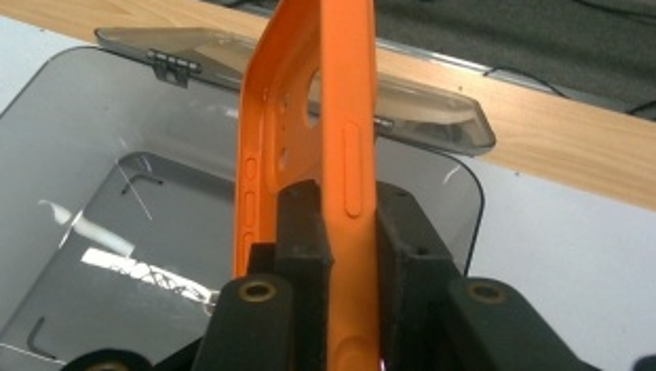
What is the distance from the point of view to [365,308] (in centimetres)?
8.4

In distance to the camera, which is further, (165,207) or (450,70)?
(450,70)

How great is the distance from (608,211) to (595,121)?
0.320 feet

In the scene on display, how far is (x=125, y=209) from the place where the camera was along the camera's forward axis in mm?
298

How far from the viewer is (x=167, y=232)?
29.1 centimetres

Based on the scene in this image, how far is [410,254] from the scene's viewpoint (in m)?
0.074

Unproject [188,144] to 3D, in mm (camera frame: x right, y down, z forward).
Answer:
(-100, -30, 326)

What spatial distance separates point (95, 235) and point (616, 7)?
158.9 cm

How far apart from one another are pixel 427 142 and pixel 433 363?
159 mm

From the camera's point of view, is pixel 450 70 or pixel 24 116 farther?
pixel 450 70

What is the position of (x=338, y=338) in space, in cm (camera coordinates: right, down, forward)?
(0.2, 2.7, 8.2)

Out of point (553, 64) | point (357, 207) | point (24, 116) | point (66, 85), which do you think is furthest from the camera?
point (553, 64)

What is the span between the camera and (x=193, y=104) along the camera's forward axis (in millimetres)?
343

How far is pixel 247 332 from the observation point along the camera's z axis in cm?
6.0

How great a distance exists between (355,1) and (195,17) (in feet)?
1.187

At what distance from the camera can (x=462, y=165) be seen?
0.216m

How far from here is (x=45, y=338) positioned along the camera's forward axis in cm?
25.5

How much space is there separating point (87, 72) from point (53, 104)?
28mm

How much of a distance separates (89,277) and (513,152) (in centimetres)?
31.3

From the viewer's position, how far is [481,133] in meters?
0.253

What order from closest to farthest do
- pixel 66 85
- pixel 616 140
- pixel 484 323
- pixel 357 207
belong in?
pixel 484 323 < pixel 357 207 < pixel 66 85 < pixel 616 140

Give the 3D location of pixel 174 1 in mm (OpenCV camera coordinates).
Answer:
(-148, -177, 434)

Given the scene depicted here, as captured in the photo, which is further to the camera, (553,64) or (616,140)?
(553,64)
